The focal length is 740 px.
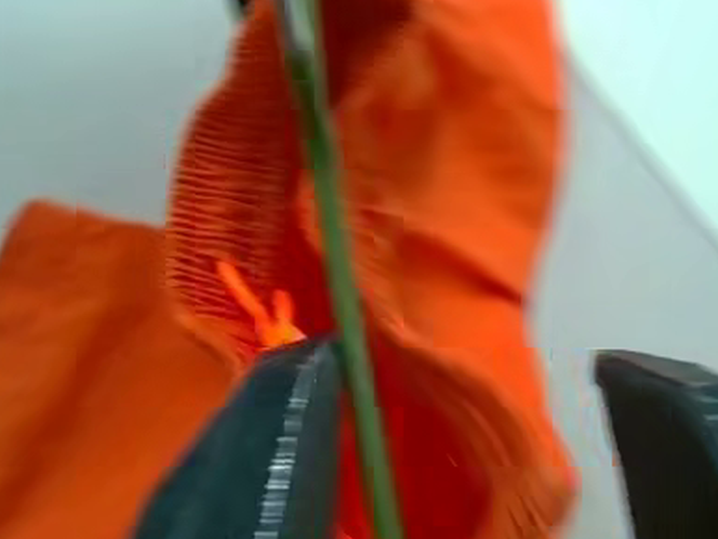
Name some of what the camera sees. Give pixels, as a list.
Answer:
- hanger wire (332, 188)

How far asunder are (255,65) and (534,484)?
91 mm

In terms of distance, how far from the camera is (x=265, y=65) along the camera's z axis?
142 millimetres

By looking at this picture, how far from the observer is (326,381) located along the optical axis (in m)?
0.083

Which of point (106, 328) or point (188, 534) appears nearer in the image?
point (188, 534)

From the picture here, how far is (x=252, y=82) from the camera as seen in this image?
144mm

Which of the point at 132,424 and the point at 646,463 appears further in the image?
the point at 132,424

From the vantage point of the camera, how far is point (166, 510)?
63mm

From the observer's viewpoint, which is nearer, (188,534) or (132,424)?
(188,534)

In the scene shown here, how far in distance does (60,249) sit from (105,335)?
0.182 ft

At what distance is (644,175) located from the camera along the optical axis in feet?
1.199

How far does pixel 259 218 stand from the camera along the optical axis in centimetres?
14.7

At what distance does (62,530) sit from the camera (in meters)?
0.211

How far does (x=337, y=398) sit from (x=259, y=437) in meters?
0.022

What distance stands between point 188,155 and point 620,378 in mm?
95

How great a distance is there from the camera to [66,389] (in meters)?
0.234

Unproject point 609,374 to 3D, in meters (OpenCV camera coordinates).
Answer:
(0.034, 0.014, 0.095)

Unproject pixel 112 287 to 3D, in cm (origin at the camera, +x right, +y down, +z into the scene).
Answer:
(-8.3, 0.6, 25.8)
